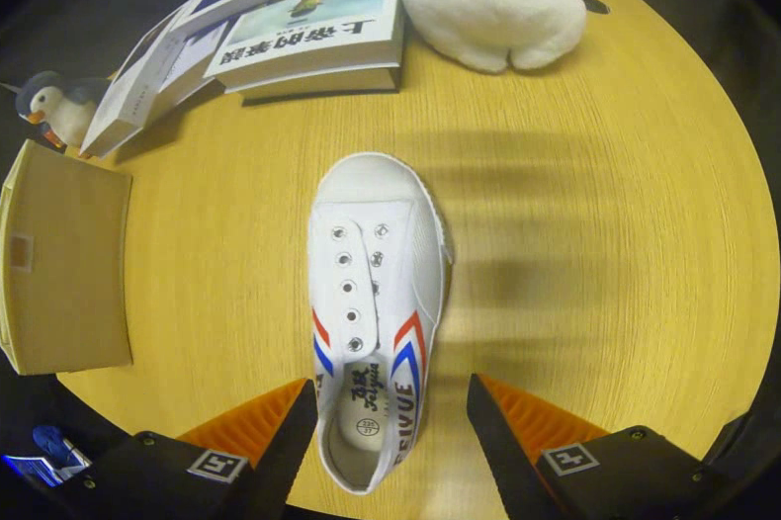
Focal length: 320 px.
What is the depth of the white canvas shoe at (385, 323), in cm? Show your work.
Physical size ≈ 7.4 cm
Edges: (312, 323), (440, 323)
Size in the image = 440 − 312 = 128 px
Distance = focal length × physical size / size in the image = 320 × 7.4 / 128 = 18.5 cm
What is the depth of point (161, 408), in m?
0.27
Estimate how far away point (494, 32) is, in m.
0.17
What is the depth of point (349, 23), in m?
0.18
